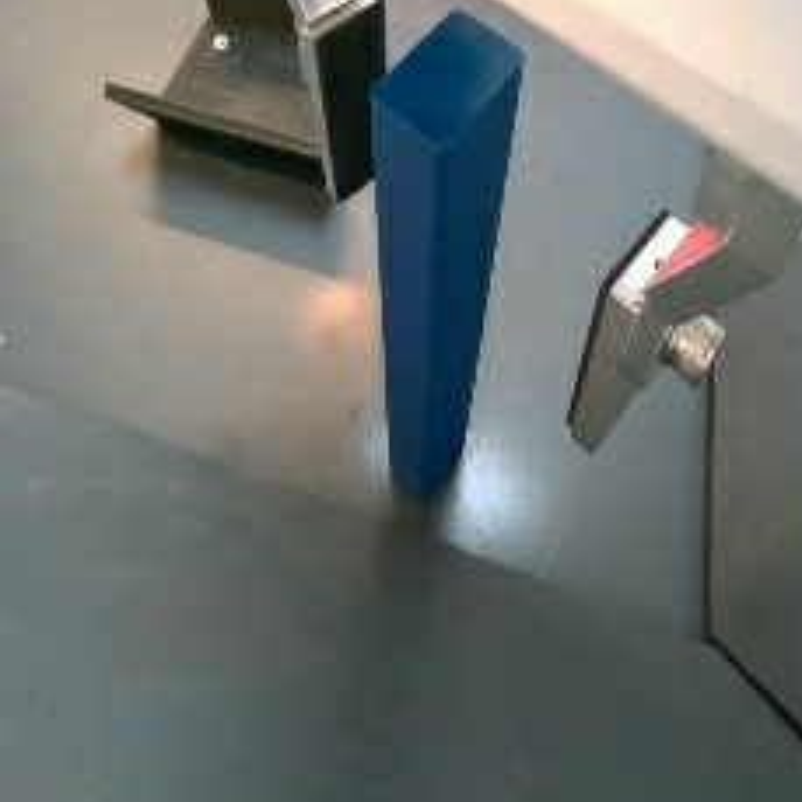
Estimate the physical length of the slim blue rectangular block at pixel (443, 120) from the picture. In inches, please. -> About 5.6 inches.
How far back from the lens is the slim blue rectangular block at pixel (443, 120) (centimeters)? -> About 11.4 centimeters.
